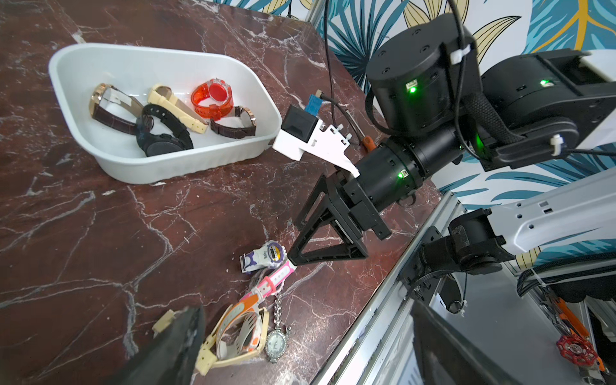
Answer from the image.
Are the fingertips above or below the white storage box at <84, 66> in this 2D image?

below

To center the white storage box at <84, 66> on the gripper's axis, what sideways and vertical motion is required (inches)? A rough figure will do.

left by 10 inches, then up by 4 inches

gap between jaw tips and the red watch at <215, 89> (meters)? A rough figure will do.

roughly 0.37 meters

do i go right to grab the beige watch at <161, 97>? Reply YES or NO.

NO

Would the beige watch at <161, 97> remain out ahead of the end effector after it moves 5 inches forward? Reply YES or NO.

YES

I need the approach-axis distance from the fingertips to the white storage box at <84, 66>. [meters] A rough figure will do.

roughly 0.22 meters

